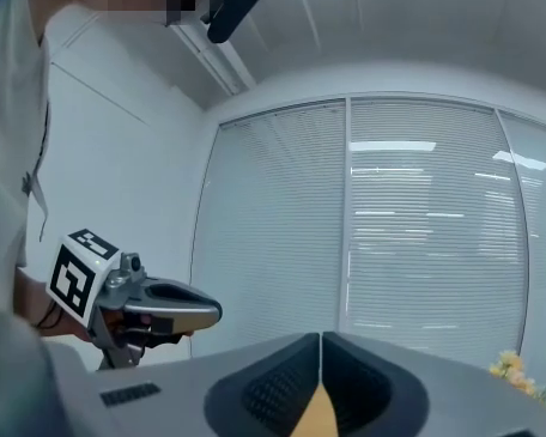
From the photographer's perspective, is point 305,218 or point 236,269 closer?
point 305,218

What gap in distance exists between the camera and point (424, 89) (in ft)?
2.594

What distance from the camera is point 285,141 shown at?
1.151m

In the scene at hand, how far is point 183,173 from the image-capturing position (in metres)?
1.446

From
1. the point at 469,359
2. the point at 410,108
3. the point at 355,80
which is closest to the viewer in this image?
the point at 469,359

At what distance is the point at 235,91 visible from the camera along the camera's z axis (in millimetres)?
1508

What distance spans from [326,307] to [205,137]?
1589 mm

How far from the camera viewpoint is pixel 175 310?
15.7 cm

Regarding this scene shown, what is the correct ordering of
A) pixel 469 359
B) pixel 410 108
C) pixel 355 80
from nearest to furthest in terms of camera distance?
1. pixel 469 359
2. pixel 410 108
3. pixel 355 80

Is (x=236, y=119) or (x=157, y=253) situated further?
(x=236, y=119)

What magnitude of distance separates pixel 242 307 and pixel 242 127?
127.0 centimetres

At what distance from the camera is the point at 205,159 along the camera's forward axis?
1437mm

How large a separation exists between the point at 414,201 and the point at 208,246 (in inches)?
49.73

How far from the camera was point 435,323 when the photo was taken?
1.721ft

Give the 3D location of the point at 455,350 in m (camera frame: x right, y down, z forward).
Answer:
(0.830, 0.610, 0.429)

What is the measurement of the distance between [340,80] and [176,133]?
1.293 m

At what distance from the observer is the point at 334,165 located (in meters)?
0.958

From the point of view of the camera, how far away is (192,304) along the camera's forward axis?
0.173m

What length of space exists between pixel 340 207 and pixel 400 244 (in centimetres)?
35.5

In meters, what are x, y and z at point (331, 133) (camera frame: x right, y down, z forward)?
(0.329, -0.524, 1.021)

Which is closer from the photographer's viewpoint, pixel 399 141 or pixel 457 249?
pixel 457 249

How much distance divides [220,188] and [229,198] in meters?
0.122

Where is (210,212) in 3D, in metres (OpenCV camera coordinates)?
(-0.442, -0.047, 1.293)
